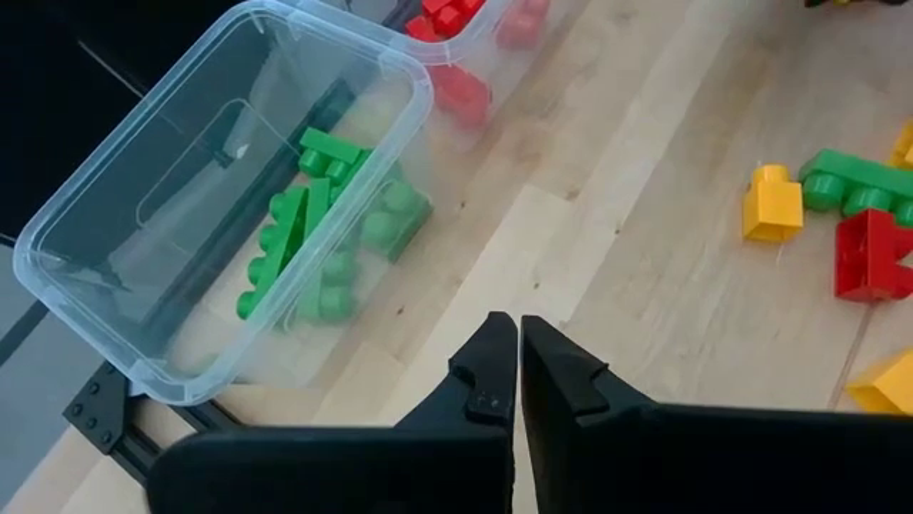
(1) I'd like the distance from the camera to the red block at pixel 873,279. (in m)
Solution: ~0.323 m.
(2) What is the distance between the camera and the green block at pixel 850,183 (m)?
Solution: ~0.355 m.
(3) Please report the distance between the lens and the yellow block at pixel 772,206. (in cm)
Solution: ~35.4 cm.
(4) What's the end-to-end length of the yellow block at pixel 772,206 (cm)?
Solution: ~6.1 cm.
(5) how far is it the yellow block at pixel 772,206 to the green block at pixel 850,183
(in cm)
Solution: ~6.5 cm.
